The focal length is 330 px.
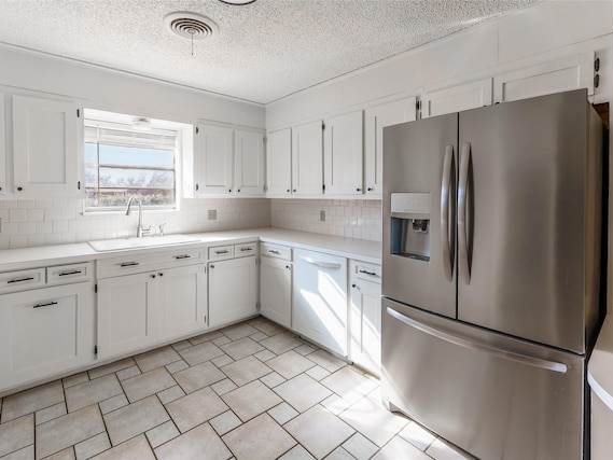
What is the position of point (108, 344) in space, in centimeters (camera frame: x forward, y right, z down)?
(251, -156, 90)

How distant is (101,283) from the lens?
2454 mm

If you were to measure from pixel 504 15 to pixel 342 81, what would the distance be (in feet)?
4.27

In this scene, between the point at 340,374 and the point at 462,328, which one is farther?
the point at 340,374

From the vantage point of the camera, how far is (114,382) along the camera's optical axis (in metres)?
2.34

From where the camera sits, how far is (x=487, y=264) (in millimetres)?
1595

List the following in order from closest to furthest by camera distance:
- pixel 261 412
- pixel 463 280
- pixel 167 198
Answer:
pixel 463 280 → pixel 261 412 → pixel 167 198

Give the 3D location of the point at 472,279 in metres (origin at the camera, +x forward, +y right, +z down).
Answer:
(1.65, 0.81, 0.24)

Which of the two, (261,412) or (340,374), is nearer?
(261,412)

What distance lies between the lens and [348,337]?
2627 mm

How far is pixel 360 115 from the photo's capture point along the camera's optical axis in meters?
2.82

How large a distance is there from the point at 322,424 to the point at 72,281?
1.99 m

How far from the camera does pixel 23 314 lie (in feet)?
6.94

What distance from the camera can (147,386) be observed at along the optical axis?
2325 mm

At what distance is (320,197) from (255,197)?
103 centimetres

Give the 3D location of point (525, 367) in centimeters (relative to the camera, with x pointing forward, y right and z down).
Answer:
(151, 97, 61)

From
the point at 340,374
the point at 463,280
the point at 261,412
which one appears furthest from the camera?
the point at 340,374

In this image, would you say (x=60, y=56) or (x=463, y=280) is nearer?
(x=463, y=280)

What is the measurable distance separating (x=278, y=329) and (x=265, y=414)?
4.25 feet

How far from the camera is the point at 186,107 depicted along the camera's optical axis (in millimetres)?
3221

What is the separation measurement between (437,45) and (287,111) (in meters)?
1.68

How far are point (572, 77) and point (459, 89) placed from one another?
594mm

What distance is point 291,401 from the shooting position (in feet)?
7.23
